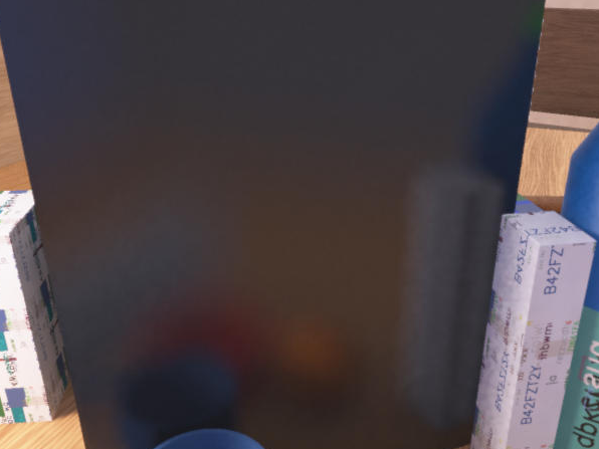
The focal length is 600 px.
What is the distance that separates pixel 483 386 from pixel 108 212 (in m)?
0.27

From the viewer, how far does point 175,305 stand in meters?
0.32

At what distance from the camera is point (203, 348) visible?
0.34m

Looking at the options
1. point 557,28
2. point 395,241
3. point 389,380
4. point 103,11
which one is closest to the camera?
point 103,11

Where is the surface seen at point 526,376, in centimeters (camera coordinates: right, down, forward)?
(13.4, 9.0, 35.4)

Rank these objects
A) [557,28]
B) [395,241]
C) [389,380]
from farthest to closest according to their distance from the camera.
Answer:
[557,28] > [389,380] > [395,241]

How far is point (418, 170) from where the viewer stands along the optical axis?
345 mm

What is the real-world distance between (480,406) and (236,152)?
24.7 cm

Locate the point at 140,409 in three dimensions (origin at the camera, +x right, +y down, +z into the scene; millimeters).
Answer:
(-91, 105, 342)

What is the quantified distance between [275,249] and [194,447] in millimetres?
132

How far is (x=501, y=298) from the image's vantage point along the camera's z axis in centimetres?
36.6

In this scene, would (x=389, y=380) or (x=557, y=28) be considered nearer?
(x=389, y=380)

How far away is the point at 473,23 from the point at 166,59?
0.17m

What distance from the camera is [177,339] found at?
333mm

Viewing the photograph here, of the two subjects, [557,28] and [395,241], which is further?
[557,28]

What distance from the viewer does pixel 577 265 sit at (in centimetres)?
32.7

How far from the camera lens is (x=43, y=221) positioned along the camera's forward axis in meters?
0.29

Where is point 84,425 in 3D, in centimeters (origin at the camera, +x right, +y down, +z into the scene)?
(-12.2, 11.4, 34.1)

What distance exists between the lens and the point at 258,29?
0.28m

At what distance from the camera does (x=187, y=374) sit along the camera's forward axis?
34.4 cm

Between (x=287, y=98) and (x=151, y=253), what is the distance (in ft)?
0.34

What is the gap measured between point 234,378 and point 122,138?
0.520ft
